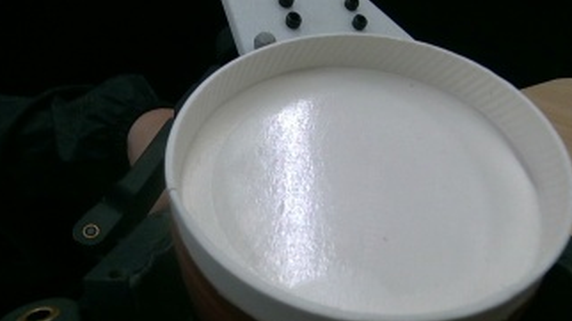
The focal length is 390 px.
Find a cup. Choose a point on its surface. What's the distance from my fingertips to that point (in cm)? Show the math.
Where the fingertips would meet: at (336, 227), depth ≈ 11.2 cm
Cup: at (372, 183), depth ≈ 7.6 cm
Forward = object depth − fingertip depth = 7.6 − 11.2 = -3.6 cm
Right of the fingertips ≈ 0.4 cm
Down from the fingertips ≈ -1.1 cm
Distance = √(forward² + right² + down²) = √((-3.6)² + 0.4² + (-1.1)²) = 3.8 cm
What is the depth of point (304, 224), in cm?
7.0
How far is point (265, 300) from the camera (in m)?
0.051
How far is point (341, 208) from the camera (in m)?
0.073
